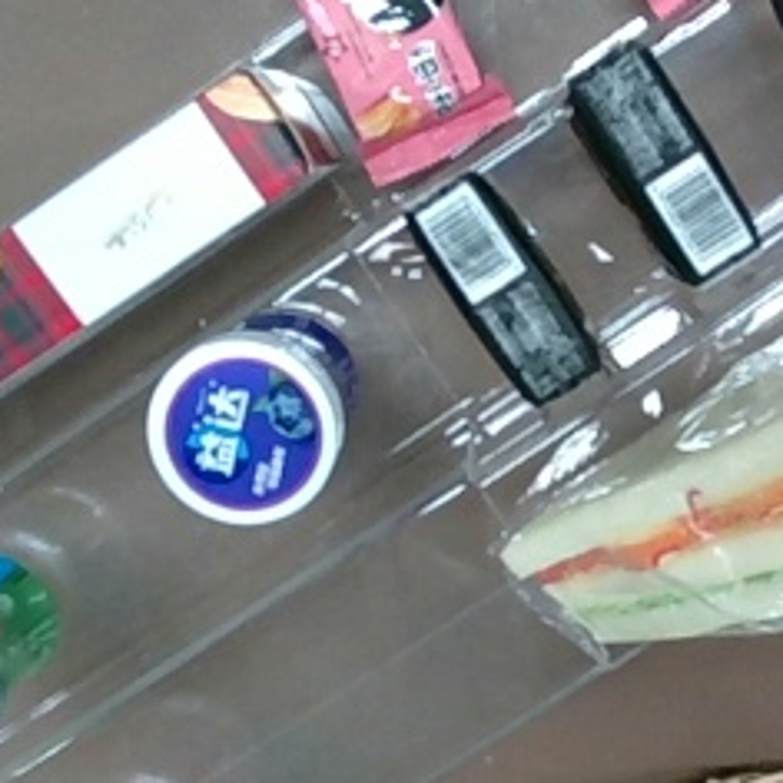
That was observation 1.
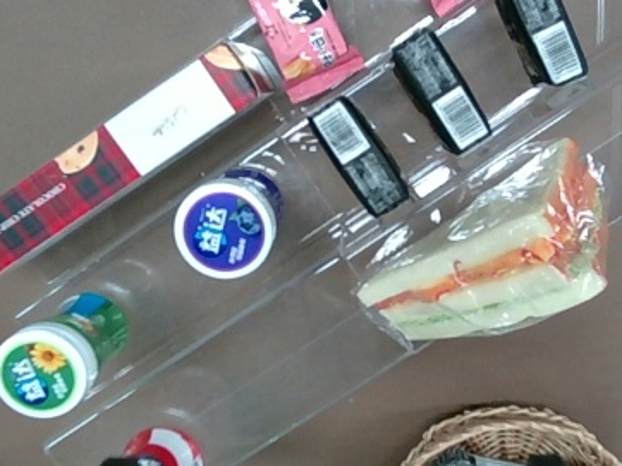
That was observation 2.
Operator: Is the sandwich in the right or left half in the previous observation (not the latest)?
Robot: right
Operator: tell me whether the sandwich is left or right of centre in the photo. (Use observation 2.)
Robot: right
